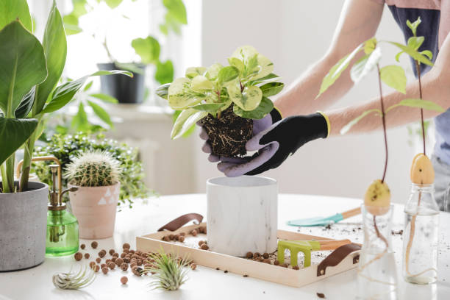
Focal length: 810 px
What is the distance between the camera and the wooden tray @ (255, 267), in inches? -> Roughly 51.8 in from the viewpoint.
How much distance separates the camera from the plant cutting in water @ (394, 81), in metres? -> Its depth is about 1.104 m.
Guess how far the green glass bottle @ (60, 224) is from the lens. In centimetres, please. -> It's 144.1 cm away.
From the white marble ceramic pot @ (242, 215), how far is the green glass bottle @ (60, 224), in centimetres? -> ~32.7 cm
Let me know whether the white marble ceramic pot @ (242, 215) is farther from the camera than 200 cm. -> no
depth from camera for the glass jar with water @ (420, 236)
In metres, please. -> 1.242 m or so.
